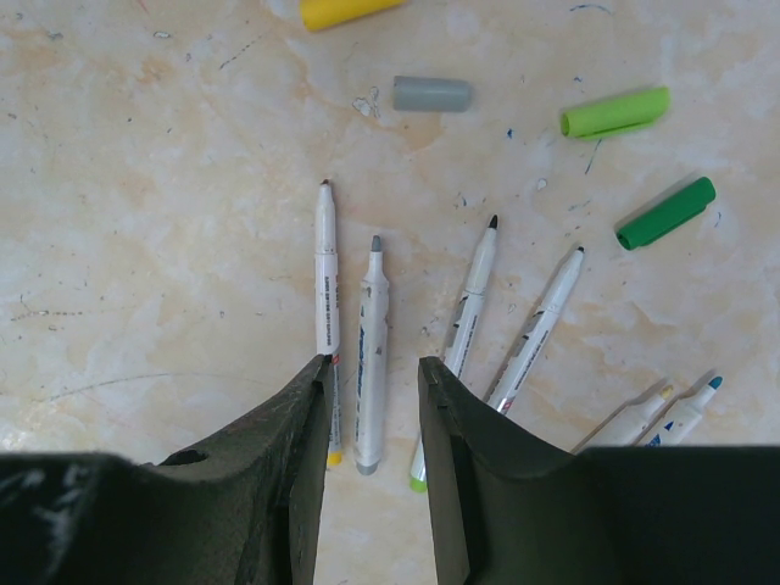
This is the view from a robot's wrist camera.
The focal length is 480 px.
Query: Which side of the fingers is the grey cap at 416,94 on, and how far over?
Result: right 0.6 in
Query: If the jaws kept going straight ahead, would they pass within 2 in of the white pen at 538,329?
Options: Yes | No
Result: No
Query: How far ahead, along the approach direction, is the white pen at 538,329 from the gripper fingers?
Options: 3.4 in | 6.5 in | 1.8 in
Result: 1.8 in
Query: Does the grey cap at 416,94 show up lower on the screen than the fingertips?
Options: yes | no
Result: no
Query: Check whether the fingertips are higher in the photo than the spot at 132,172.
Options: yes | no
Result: no
